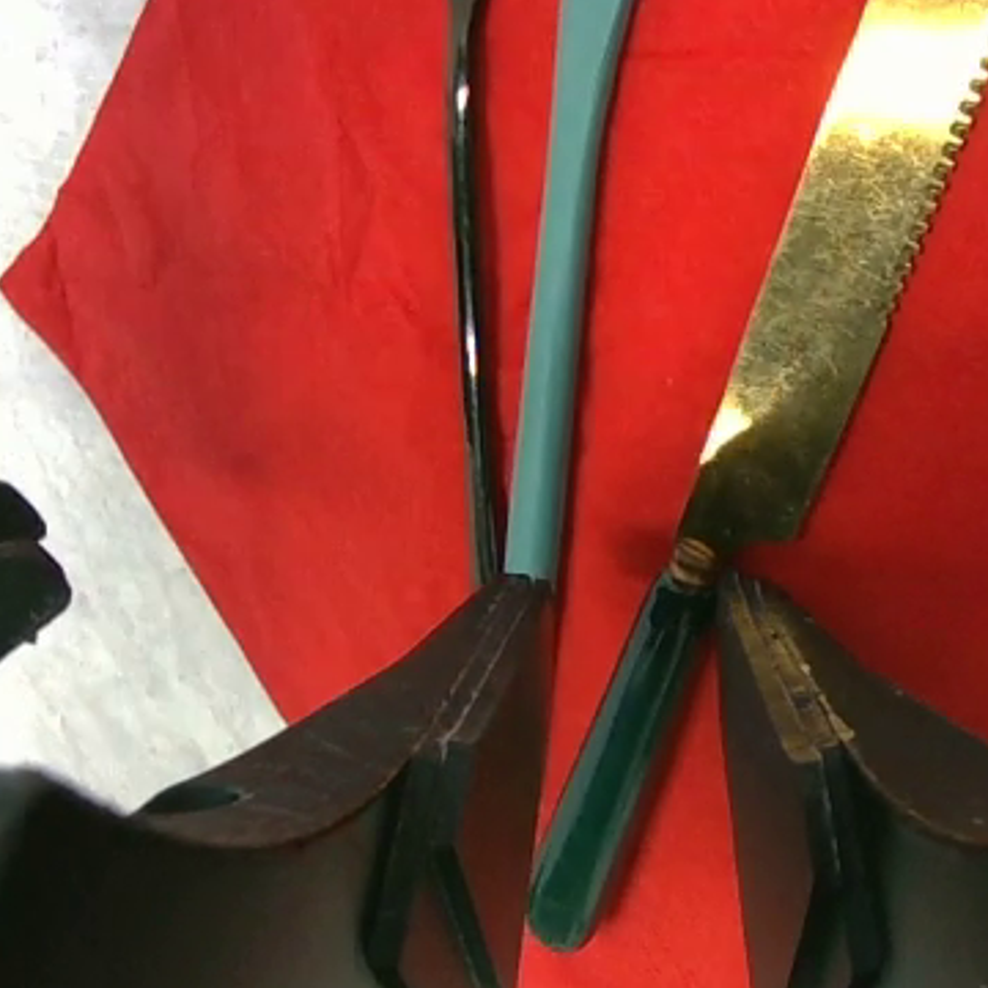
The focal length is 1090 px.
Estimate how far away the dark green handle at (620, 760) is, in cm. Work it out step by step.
True size ~ 1.2 cm
Edge pixels: (584, 746), (652, 773)
Apparent size = sqrt((652 - 584)**2 + (773 - 746)**2) = 73 px
Distance from the camera = focal length * true size / apparent size = 1090 * 1.2 / 73 = 17.9 cm
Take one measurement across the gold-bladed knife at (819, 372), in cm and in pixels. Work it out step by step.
True size ~ 1.6 cm
Edge pixels: (743, 343), (863, 389)
Apparent size = sqrt((863 - 743)**2 + (389 - 343)**2) = 129 px
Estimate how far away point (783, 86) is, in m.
0.13
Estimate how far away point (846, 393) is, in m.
0.13
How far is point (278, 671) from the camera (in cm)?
22.5
